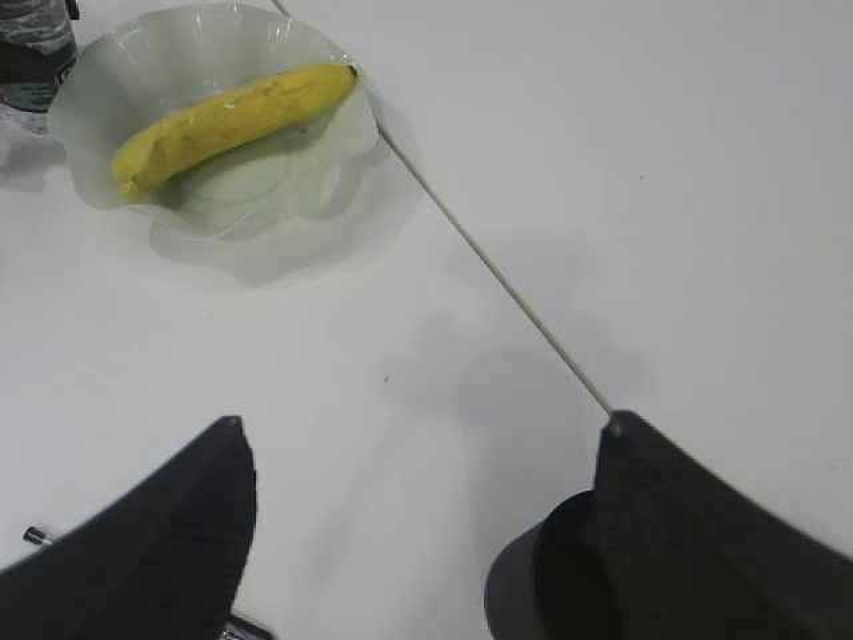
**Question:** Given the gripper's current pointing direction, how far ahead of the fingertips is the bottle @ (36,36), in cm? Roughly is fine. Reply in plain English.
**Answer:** The fingertips would draw even with the bottle @ (36,36) after a forward move of 35 cm.

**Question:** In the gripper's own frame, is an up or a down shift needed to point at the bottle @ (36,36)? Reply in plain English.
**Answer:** For pointing at the bottle @ (36,36), the required vertical shift in the tool frame is up.

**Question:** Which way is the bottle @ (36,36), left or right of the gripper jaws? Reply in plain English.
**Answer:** Horizontally, the bottle @ (36,36) is offset from the gripper to the left.

